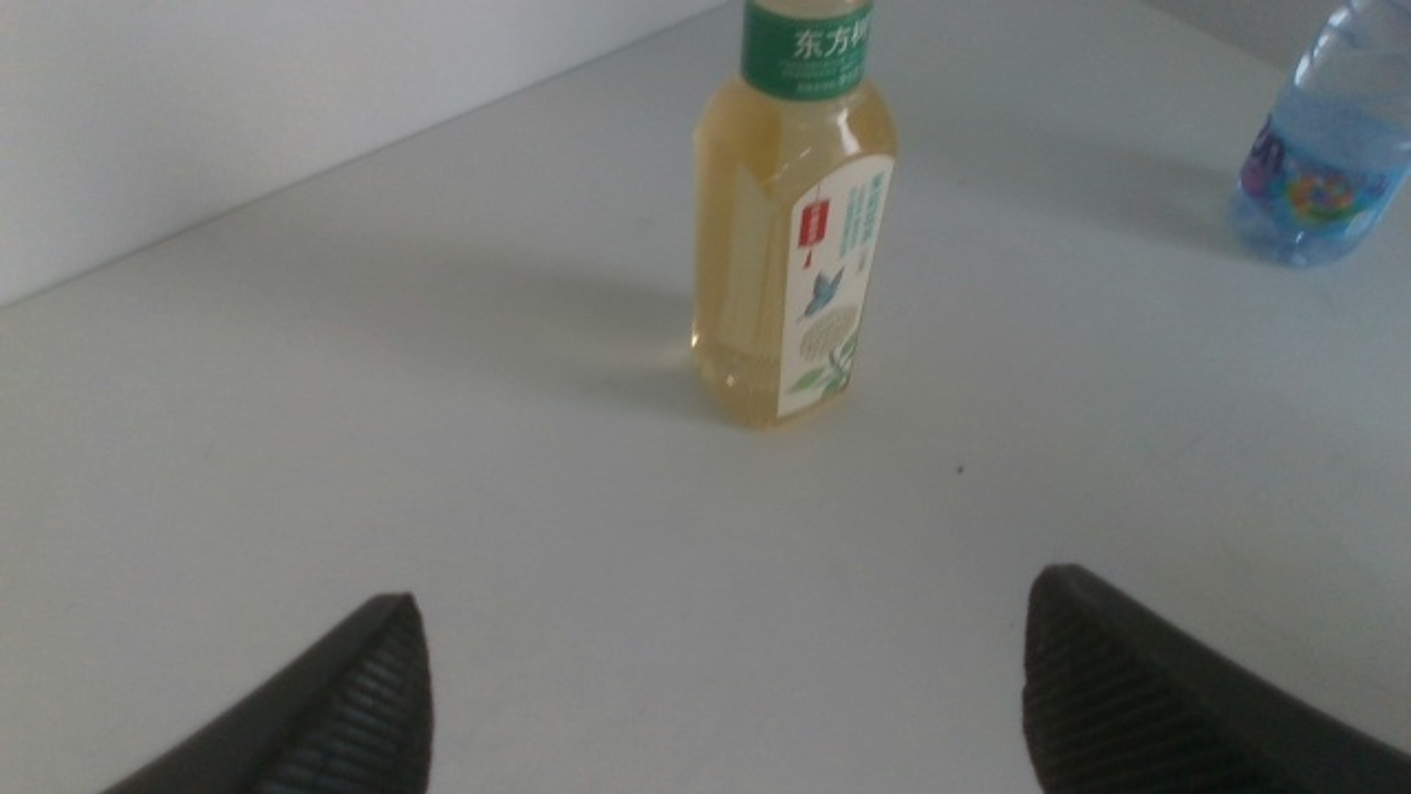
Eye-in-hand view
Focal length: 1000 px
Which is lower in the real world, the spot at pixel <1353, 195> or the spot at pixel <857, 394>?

the spot at pixel <857, 394>

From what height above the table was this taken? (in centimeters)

33.1 centimeters

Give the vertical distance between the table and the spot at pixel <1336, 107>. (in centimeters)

9.3 centimeters

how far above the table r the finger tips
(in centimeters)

22.1 centimeters

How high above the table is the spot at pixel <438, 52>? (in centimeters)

4.9 centimeters

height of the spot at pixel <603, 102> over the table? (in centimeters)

0.0 centimeters

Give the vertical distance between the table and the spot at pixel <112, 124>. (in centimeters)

7.1 centimeters

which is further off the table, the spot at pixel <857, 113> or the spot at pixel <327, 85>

the spot at pixel <857, 113>

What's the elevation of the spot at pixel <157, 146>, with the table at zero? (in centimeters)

5.3 centimeters

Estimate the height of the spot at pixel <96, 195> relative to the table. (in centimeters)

3.9 centimeters

